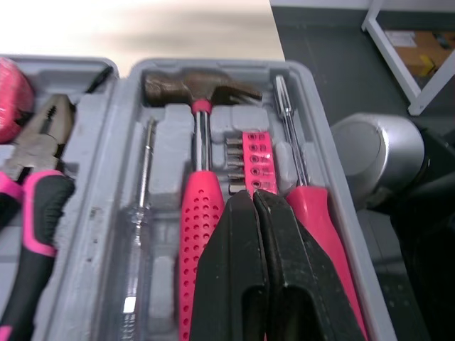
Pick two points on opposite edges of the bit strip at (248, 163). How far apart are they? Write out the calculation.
Real size ≈ 2.4 cm
Edge pixels: (227, 164), (273, 162)
Size in pixels = √((273 − 227)² + (164 − 162)²) = 46 px
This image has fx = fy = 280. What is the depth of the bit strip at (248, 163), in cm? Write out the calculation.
Depth = focal length × real size ÷ size in pixels = 280 × 2.4 ÷ 46 = 14.6 cm
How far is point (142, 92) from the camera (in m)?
0.17
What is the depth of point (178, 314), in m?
0.11
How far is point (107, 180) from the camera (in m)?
0.13
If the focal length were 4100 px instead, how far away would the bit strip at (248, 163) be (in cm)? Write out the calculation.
Depth = focal length × real size ÷ size in pixels = 4100 × 2.4 ÷ 46 = 213.9 cm
